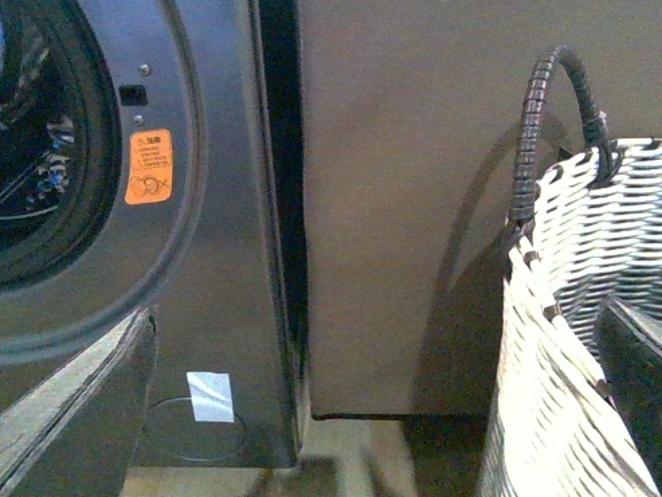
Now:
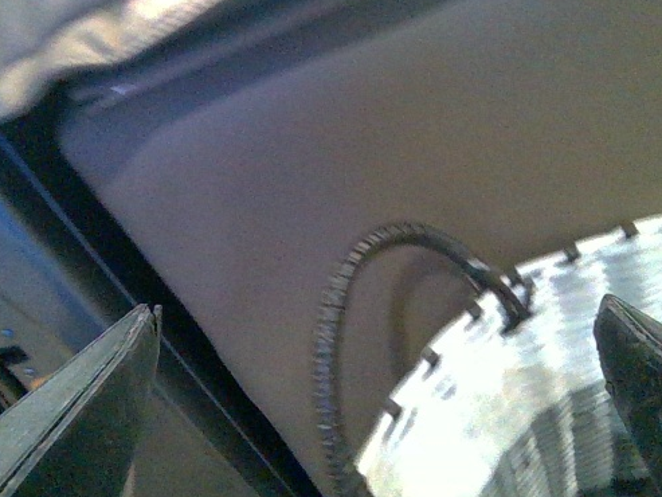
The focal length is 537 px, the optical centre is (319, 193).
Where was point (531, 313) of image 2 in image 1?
[610, 183]
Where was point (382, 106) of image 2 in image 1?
out of view
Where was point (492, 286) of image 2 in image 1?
[598, 142]
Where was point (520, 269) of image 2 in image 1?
[619, 139]
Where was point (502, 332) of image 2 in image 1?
[589, 184]
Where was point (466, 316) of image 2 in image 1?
[578, 155]
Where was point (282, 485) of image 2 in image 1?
[288, 329]
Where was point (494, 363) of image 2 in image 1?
[572, 212]
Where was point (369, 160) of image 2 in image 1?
[543, 12]
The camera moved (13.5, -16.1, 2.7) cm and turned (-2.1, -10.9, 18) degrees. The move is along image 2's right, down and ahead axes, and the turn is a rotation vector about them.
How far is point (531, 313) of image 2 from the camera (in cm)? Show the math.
Match in image 1: (610, 183)
Lens distortion: small
Corrected for the turn = (610, 183) rotated by (2.1, 10.9, -18) degrees = (735, 41)
Shift in y = 41 - 313 = -272 px
Pixels from centre = 41 - 193 = -152 px
Depth = (focal length · move down - pixels from centre · move ahead) / shift = (537 · (-16.1) - (-152) · 2.7) / (-272) = (-8645.7 - (-410.4)) / (-272) = -8235.3 / (-272) = 30.3 cm
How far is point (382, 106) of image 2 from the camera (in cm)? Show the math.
Match in image 1: out of view, so can't triangulate
Depth by eye ≈ 26.6 cm
